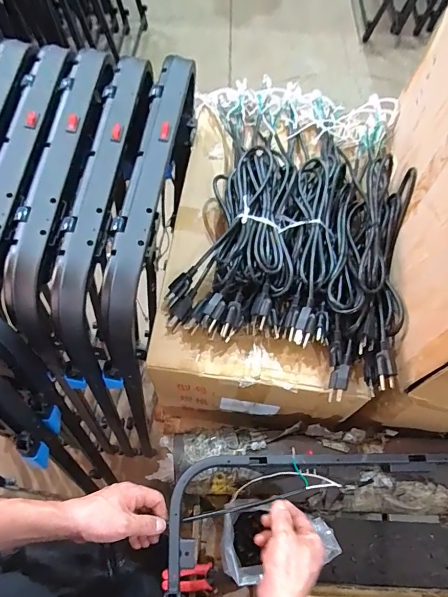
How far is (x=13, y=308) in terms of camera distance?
52.8cm

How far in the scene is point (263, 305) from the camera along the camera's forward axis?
590 mm

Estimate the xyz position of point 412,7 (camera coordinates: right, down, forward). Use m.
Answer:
(0.939, -1.326, 2.509)

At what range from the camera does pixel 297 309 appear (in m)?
0.596

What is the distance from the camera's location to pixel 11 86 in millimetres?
687

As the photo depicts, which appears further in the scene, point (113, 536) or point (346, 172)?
point (346, 172)

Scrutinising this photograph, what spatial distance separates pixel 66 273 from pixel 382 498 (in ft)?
1.836

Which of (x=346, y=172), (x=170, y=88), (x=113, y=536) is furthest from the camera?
(x=346, y=172)

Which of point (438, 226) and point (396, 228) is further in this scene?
point (396, 228)

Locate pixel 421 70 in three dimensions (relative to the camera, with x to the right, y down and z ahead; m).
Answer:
(0.296, -0.308, 0.723)

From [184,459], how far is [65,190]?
1.338 ft

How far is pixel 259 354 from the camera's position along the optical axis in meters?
0.596

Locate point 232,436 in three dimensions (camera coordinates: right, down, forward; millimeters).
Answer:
(14, 231, 587)

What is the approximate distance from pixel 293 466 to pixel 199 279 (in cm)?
31.9

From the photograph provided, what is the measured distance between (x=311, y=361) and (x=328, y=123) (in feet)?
1.466

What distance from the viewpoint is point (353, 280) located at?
589 mm

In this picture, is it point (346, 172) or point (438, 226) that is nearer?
point (438, 226)

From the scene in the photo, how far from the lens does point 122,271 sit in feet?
1.693

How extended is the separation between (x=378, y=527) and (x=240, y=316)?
51.5cm

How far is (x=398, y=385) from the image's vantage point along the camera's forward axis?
0.532 m

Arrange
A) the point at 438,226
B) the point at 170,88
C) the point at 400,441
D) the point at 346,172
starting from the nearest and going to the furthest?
the point at 438,226 < the point at 400,441 < the point at 170,88 < the point at 346,172

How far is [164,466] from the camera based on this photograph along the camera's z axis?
575mm

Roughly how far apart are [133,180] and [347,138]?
0.438 meters
